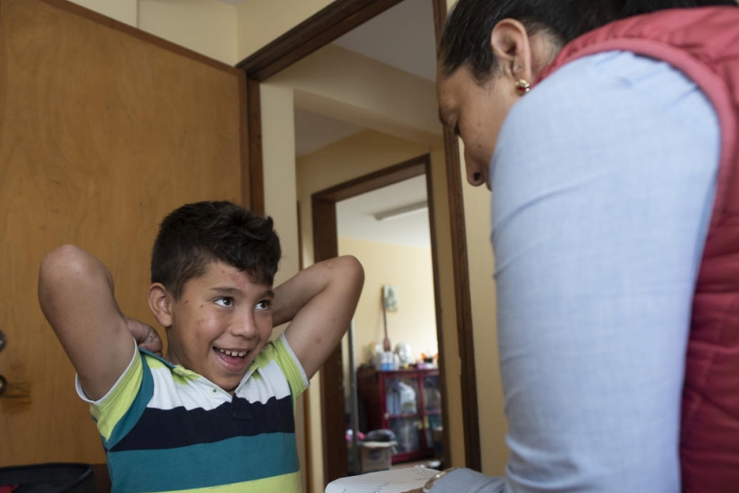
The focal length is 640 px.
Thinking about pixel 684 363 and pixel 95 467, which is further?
pixel 95 467

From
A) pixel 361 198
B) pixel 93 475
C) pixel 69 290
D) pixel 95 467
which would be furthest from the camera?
pixel 361 198

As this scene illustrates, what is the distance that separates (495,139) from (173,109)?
1976 mm

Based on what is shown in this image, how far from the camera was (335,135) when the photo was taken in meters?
4.27

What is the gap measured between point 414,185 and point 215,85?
3193 millimetres

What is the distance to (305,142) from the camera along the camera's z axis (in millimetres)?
4353

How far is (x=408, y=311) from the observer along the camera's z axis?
26.3ft

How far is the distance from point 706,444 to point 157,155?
7.20 feet

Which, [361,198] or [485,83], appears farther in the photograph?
[361,198]

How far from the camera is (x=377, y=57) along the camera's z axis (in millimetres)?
3390

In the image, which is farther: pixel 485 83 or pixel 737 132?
pixel 485 83

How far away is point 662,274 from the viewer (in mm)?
432

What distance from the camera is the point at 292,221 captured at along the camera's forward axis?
2908 mm

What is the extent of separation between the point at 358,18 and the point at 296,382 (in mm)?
1547

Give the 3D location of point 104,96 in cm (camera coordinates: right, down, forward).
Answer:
(-92, -52, 224)

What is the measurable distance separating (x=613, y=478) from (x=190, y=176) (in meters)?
2.23

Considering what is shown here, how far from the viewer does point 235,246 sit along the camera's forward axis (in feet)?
4.14

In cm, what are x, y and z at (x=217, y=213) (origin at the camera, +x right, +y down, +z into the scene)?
(-31, -7, 133)

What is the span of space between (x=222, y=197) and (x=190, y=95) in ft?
1.36

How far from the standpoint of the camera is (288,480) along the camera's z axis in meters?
1.24

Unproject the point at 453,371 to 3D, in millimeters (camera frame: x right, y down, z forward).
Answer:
(473, 704, 3619)

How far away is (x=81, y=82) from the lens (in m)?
2.17

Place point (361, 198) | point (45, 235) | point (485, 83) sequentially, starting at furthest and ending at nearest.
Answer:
point (361, 198) → point (45, 235) → point (485, 83)
